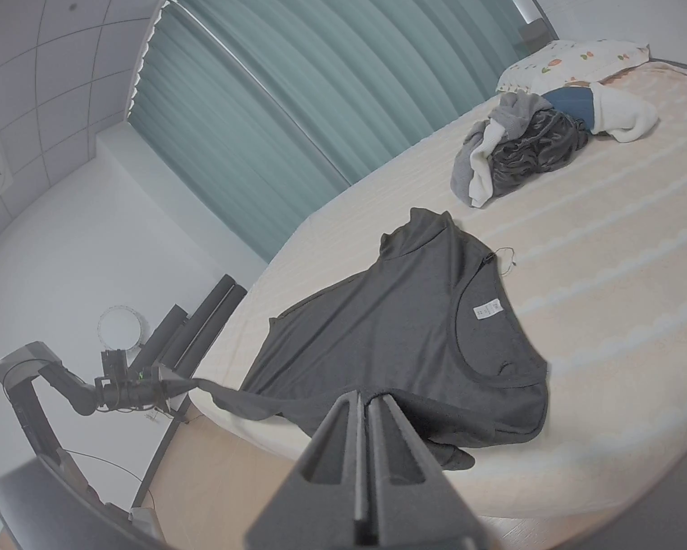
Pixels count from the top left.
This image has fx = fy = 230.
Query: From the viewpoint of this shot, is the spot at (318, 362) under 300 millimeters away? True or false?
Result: false
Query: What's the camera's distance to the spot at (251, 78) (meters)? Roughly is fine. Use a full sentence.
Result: The camera is separated from the spot at (251, 78) by 1.34 meters.
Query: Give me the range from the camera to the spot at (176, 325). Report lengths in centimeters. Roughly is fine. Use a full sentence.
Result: The spot at (176, 325) appears at a camera distance of 207 centimeters.
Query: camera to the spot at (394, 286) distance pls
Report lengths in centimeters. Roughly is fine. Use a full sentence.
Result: The spot at (394, 286) sits 40 centimeters from the camera.
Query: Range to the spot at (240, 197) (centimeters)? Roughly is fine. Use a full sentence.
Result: The distance from the camera to the spot at (240, 197) is 224 centimeters.
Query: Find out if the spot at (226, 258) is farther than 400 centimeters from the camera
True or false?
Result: false
